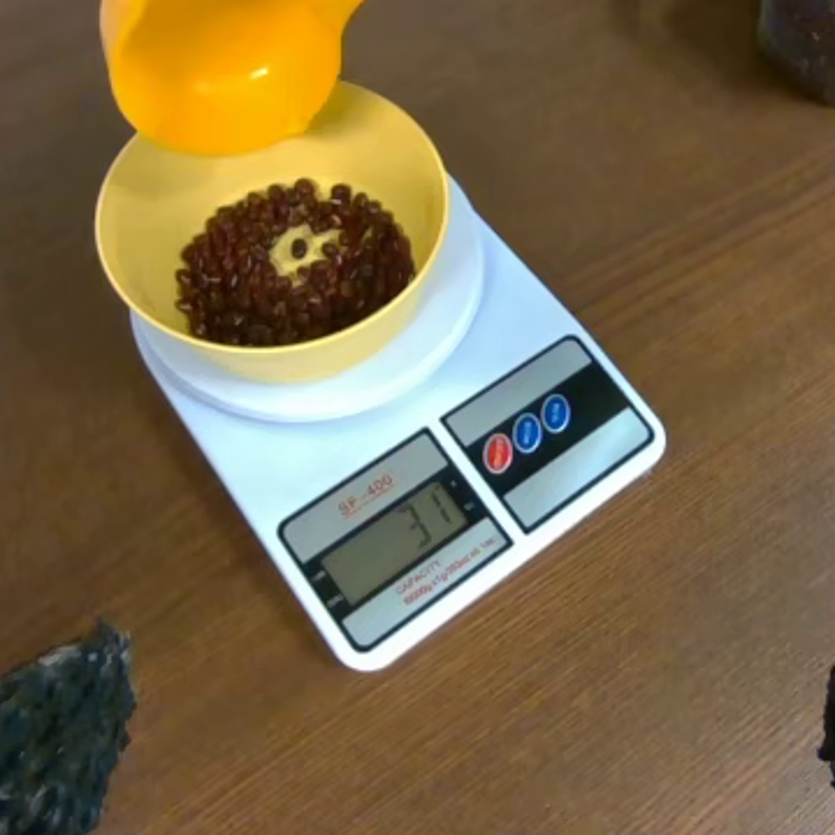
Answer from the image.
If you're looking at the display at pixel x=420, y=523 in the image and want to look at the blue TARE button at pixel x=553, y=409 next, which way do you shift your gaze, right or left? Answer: right
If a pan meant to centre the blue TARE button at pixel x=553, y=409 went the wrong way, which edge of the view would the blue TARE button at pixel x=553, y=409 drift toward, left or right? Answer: right
